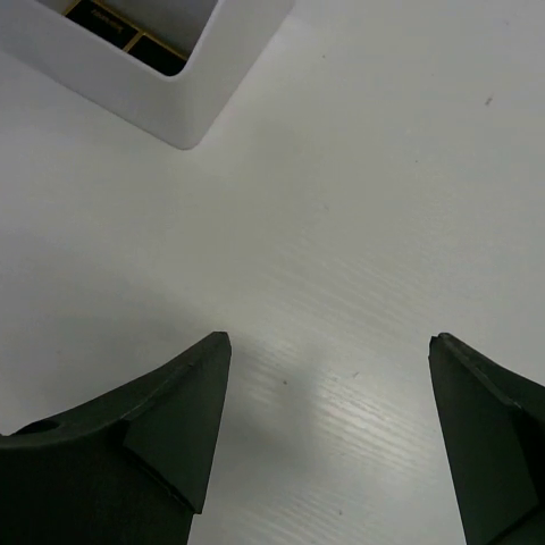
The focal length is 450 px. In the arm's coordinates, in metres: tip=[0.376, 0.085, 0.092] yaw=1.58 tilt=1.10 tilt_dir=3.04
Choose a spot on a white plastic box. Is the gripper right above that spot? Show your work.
White plastic box: at (224, 33)
Where the gripper would land: (290, 360)
Offset right in the picture ≈ -0.042 m
Offset up in the picture ≈ 0.148 m
Picture right, in the arm's axes = (cos(yaw), sin(yaw)) = (cos(1.58), sin(1.58)) = (-0.009, 1.000)
Picture up, in the arm's axes = (-sin(yaw), cos(yaw)) = (-1.000, -0.009)
Move = offset right · picture right + offset up · picture up = -0.042 · (-0.009, 1.000) + 0.148 · (-1.000, -0.009) = (-0.148, -0.043) m
Goal = tip + move = (0.376, 0.085) + (-0.148, -0.043) = (0.228, 0.042) m
Distance to move = √((-0.148)² + (-0.043)²) = 0.154 m
Lined up (within 0.02 m)? 0.154 ≥ 0.02, so no
